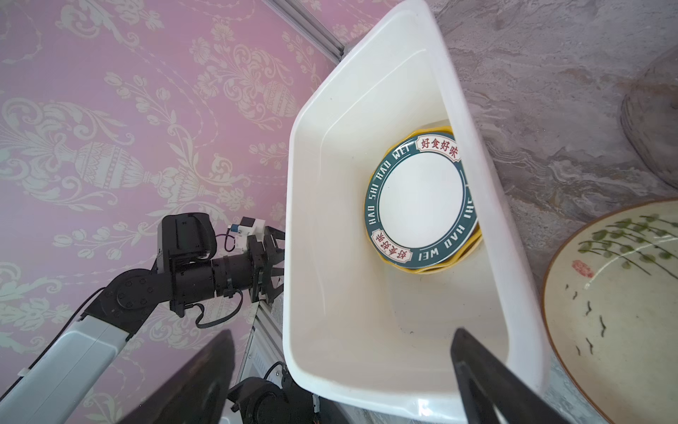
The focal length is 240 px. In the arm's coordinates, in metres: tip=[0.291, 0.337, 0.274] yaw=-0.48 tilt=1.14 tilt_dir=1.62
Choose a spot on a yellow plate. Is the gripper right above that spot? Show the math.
Yellow plate: at (436, 266)
Going straight down, the gripper lands at: (518, 329)
Gap right in the image ≈ -0.058 m
Gap up in the image ≈ 0.066 m
Image right, in the arm's axes = (cos(yaw), sin(yaw)) = (cos(-0.48), sin(-0.48)) = (0.887, -0.462)
Image up, in the arm's axes = (-sin(yaw), cos(yaw)) = (0.462, 0.887)
Move = gap right · image right + gap up · image up = -0.058 · (0.887, -0.462) + 0.066 · (0.462, 0.887) = (-0.021, 0.085) m
New position = tip + move = (0.291, 0.337) + (-0.021, 0.085) = (0.270, 0.422) m
Distance to move = √((-0.021)² + 0.085²) = 0.088 m
Lined up (within 0.02 m)? 0.088 ≥ 0.02, so no
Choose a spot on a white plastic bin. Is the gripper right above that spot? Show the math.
White plastic bin: at (366, 385)
Going straight down, the gripper lands at: (518, 329)
Gap right in the image ≈ -0.063 m
Gap up in the image ≈ -0.032 m
Image right, in the arm's axes = (cos(yaw), sin(yaw)) = (cos(-0.48), sin(-0.48)) = (0.887, -0.462)
Image up, in the arm's axes = (-sin(yaw), cos(yaw)) = (0.462, 0.887)
Move = gap right · image right + gap up · image up = -0.063 · (0.887, -0.462) + (-0.032) · (0.462, 0.887) = (-0.071, 0.001) m
New position = tip + move = (0.291, 0.337) + (-0.071, 0.001) = (0.220, 0.338) m
Distance to move = √((-0.071)² + 0.001²) = 0.071 m
Lined up (within 0.02 m)? 0.071 ≥ 0.02, so no
